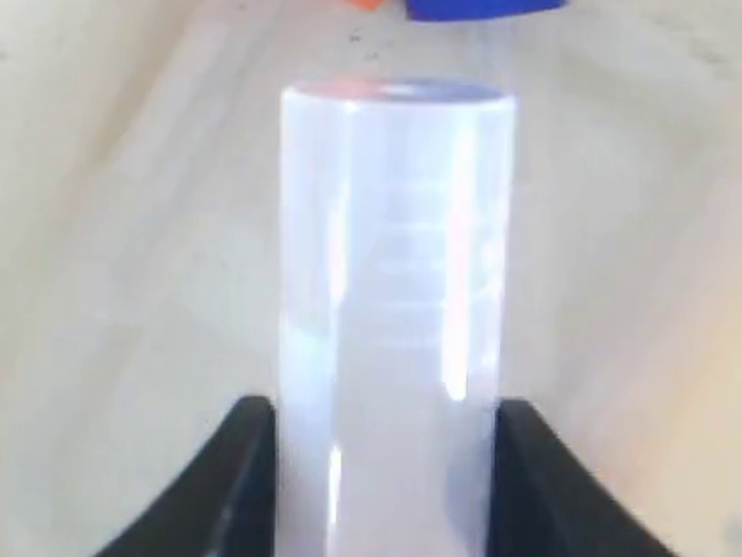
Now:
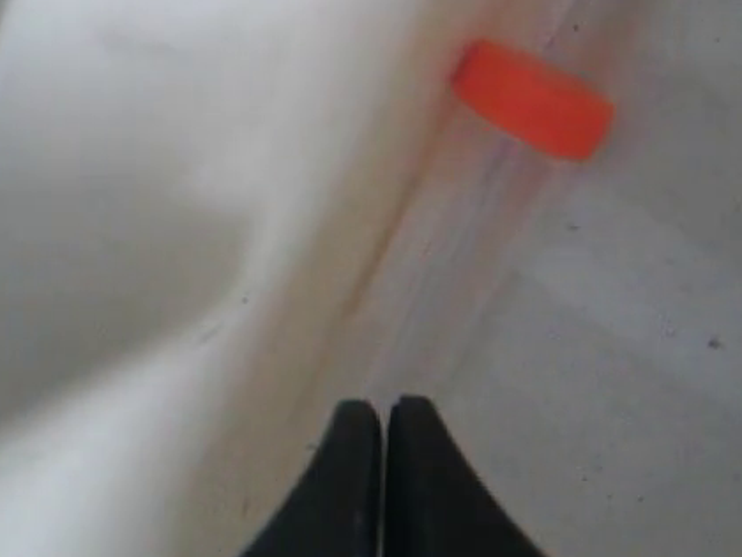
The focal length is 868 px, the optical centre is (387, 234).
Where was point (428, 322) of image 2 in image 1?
[89, 359]
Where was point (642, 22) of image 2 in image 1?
[270, 78]
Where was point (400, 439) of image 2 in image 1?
on the gripper
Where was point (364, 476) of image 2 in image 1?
on the gripper
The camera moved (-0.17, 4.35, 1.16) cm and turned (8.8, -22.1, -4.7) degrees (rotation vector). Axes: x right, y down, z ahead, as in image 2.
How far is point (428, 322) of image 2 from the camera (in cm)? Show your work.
Same point in image 1: (89, 359)
Lens distortion: small
With the camera's turn undone = (89, 359) rotated by (-8.8, 22.1, 4.7) degrees = (417, 479)
Parallax in y = 479 − 322 = 157 px
Pixels from centre = 479 − 234 = 245 px
Depth = (focal length × move down − pixels from centre × move ahead) ÷ parallax = (868 × 4.35 − 245 × 1.16) ÷ 157 = (3775.8 − 284.2) ÷ 157 = 3491.6 ÷ 157 = 22.2 cm
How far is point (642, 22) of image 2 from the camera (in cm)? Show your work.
Same point in image 1: (270, 78)
Lens distortion: small
With the camera's turn undone = (270, 78) rotated by (-8.8, 22.1, 4.7) degrees = (618, 217)
Parallax in y = 217 − 22 = 195 px
Pixels from centre = 217 − 234 = -17 px
Depth = (focal length × move down − pixels from centre × move ahead) ÷ parallax = (868 × 4.35 − (-17) × 1.16) ÷ 195 = (3775.8 − (-19.72)) ÷ 195 = 3795.52 ÷ 195 = 19.5 cm
